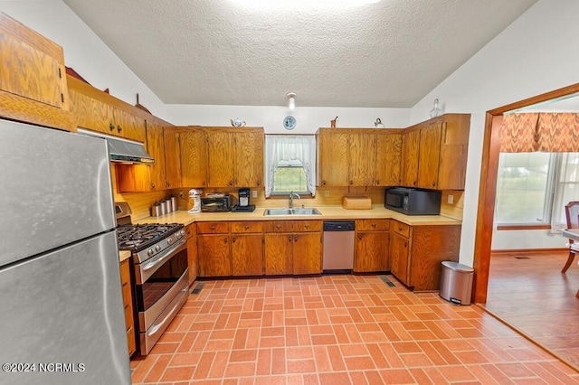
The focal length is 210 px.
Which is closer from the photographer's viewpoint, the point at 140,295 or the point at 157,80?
the point at 140,295

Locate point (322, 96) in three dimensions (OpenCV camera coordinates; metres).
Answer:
(0.51, -1.49, 3.21)

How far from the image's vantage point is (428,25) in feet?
6.74

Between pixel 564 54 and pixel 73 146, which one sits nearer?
pixel 73 146

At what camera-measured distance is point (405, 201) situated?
3004mm

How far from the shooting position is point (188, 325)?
6.93 feet

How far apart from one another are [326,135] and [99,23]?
276 centimetres

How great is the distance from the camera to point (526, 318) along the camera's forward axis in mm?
2188

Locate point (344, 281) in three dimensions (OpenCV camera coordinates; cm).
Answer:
(77, 126, 294)

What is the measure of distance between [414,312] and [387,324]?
43 centimetres

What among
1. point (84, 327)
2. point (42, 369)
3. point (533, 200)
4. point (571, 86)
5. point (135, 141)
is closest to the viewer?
point (42, 369)

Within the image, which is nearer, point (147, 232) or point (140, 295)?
point (140, 295)

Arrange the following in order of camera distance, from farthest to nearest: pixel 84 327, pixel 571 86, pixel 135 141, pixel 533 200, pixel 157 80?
pixel 533 200 > pixel 157 80 > pixel 135 141 > pixel 571 86 > pixel 84 327

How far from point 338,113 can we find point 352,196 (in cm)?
144

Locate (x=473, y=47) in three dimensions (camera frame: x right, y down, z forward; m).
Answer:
(2.04, -1.61, 2.30)

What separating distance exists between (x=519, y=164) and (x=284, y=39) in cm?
482

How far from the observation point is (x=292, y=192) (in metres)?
3.62

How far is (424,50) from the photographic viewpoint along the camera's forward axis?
2.35 m

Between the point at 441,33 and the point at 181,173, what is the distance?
3.62 m

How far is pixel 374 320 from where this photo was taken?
2.17 metres

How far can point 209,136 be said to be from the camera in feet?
10.3

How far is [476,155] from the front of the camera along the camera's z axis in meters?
2.44

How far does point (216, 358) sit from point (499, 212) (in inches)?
206
